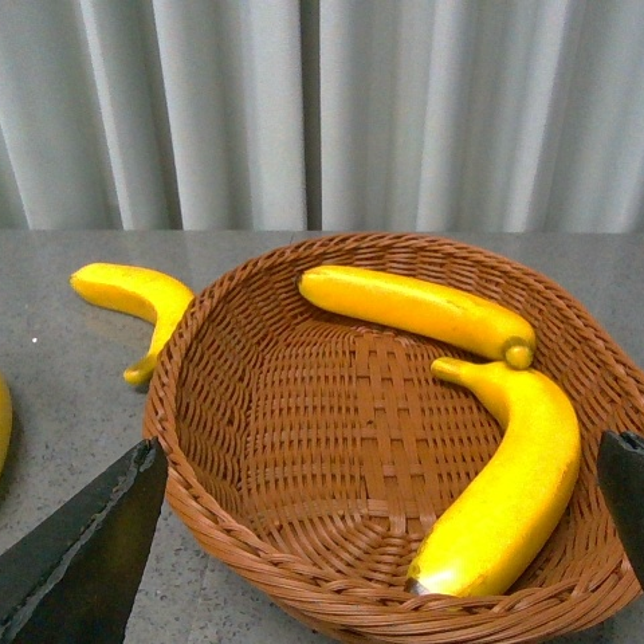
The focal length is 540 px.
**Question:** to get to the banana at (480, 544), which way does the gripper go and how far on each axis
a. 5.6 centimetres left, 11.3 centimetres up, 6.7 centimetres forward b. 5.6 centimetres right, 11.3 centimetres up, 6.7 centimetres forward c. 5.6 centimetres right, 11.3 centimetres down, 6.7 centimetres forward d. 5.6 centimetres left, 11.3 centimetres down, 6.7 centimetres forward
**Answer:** c.

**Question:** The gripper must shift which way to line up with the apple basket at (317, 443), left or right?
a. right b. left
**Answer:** b.

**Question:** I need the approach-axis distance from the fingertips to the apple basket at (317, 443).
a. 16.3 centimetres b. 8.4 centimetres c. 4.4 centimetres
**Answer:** a.

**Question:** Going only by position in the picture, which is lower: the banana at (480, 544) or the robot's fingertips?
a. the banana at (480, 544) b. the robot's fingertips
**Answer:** a.

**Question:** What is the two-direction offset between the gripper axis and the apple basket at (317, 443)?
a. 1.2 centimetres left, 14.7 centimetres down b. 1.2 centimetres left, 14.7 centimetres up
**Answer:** a.

